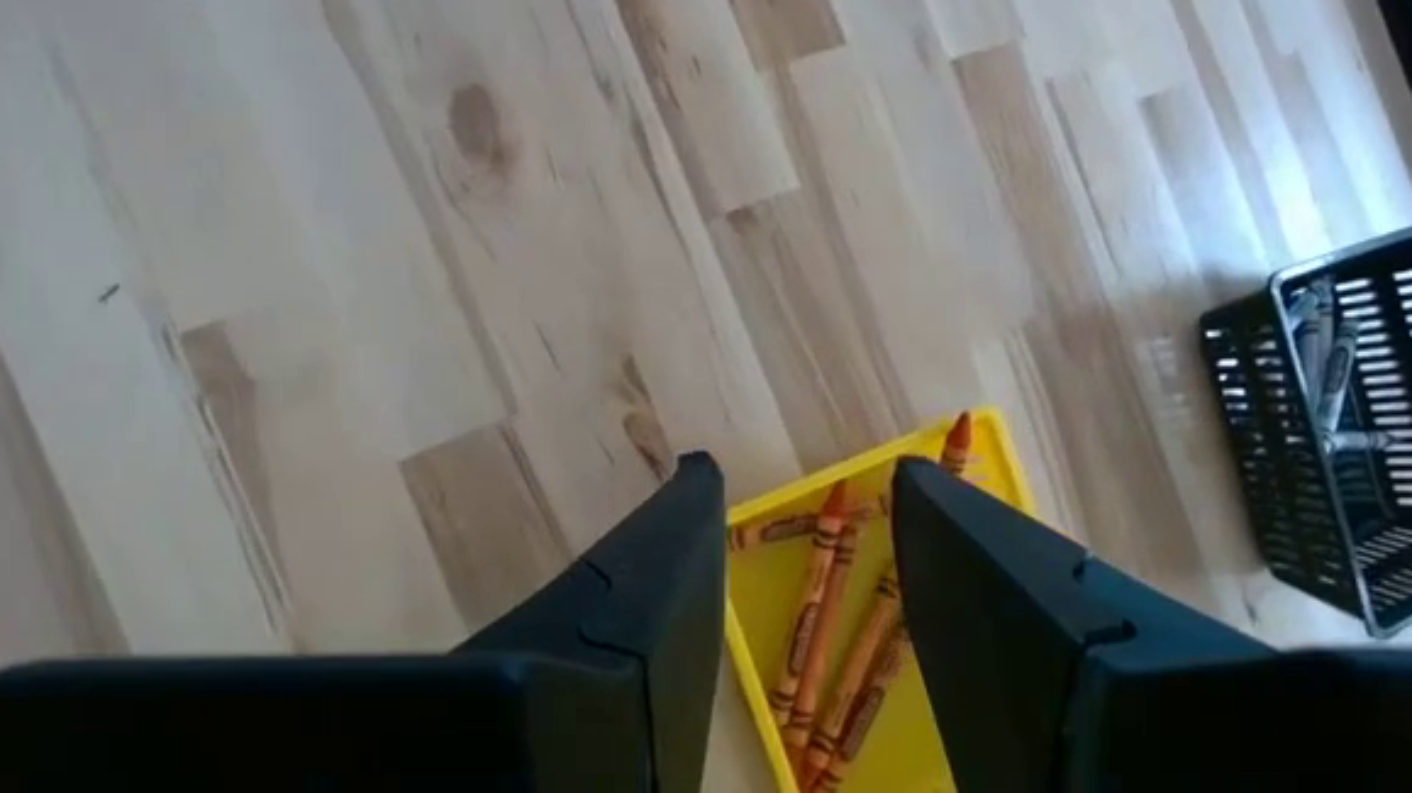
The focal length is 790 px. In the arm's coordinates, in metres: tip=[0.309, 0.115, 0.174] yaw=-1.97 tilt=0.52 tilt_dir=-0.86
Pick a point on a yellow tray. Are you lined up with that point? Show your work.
Yellow tray: pixel (769, 645)
Where the gripper would land: (648, 456)
Error right in the picture ~ 0.046 m
Error up in the picture ~ -0.070 m
Picture right, in the arm's axes = (cos(yaw), sin(yaw)) = (cos(-1.97), sin(-1.97)) = (-0.389, -0.921)
Picture up, in the arm's axes = (-sin(yaw), cos(yaw)) = (0.921, -0.389)
Move = error right * picture right + error up * picture up = 0.046 * (-0.389, -0.921) + (-0.070) * (0.921, -0.389) = (-0.082, -0.015) m
Goal = tip + move = (0.309, 0.115) + (-0.082, -0.015) = (0.227, 0.100) m
Distance to move = sqrt((-0.082)**2 + (-0.015)**2) = 0.083 m
Lined up (within 0.02 m)? 0.083 >= 0.02, so no
